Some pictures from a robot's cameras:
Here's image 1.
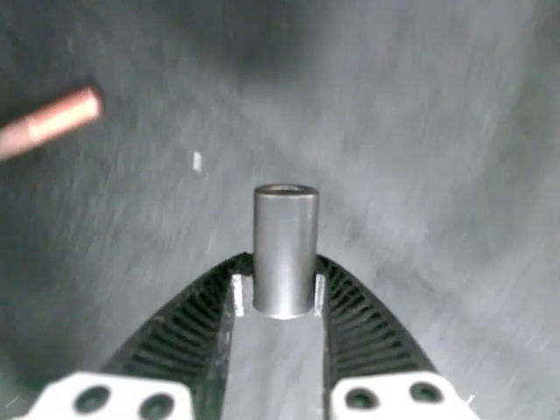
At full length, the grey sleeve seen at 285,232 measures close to 42 mm.
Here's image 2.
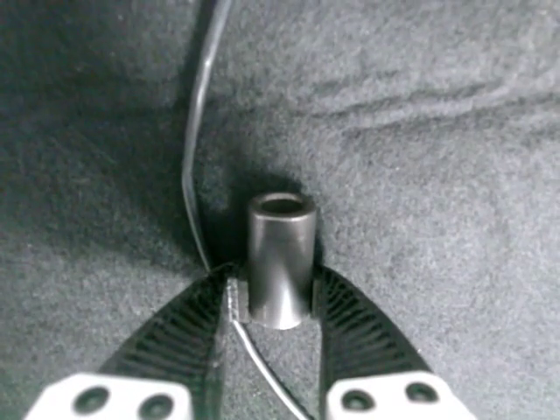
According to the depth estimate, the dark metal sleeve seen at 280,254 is 119 mm from the camera.
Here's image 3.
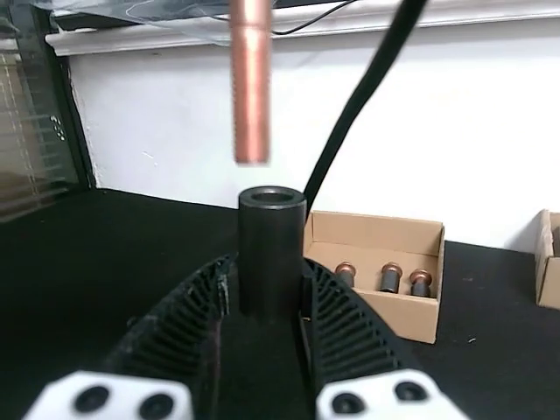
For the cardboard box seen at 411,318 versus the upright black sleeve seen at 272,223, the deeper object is the cardboard box.
